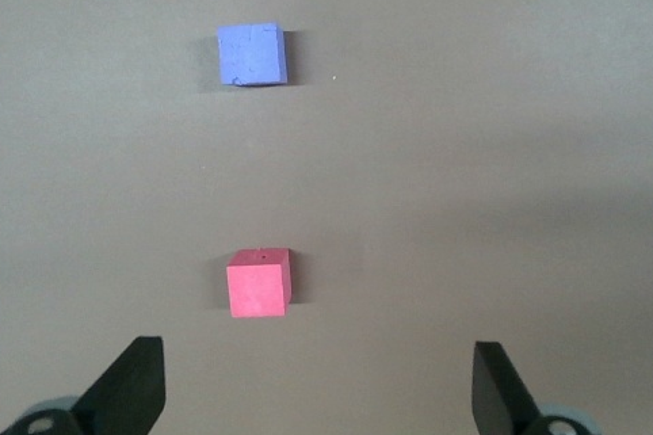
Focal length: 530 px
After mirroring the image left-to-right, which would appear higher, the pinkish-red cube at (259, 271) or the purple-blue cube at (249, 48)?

the purple-blue cube

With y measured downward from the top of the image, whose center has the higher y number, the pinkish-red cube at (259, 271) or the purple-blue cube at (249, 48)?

the pinkish-red cube

